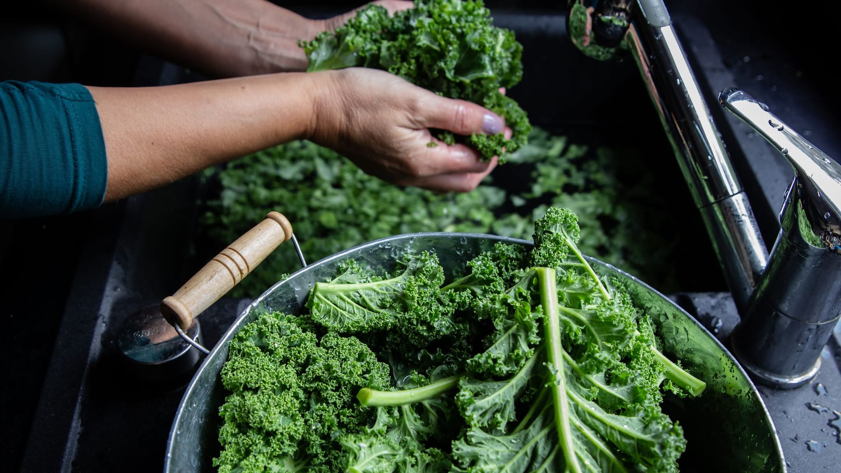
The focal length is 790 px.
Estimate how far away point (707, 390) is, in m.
0.500
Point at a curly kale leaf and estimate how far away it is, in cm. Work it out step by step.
Position in the image: (293, 397)
Endpoints: (219, 467), (353, 337)
Size in pixels = sqrt((353 - 219)^2 + (467 - 337)^2) = 187 px
Real size: about 11.3 cm
Depth = focal length * real size / size in pixels = 790 * 11.3 / 187 = 47.7 cm
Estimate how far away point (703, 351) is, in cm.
49.4
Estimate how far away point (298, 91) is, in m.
0.672
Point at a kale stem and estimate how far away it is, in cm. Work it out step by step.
Position in the image: (406, 394)
Endpoints: (359, 400), (457, 383)
Size in pixels = sqrt((457 - 359)^2 + (400 - 383)^2) = 99 px
Real size: about 6.0 cm
Depth = focal length * real size / size in pixels = 790 * 6.0 / 99 = 47.9 cm
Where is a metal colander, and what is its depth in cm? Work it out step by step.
Position in the image: (702, 418)
Endpoints: (219, 343), (753, 385)
Size in pixels = sqrt((753 - 219)^2 + (385 - 343)^2) = 536 px
Real size: about 33.5 cm
Depth = focal length * real size / size in pixels = 790 * 33.5 / 536 = 49.4 cm
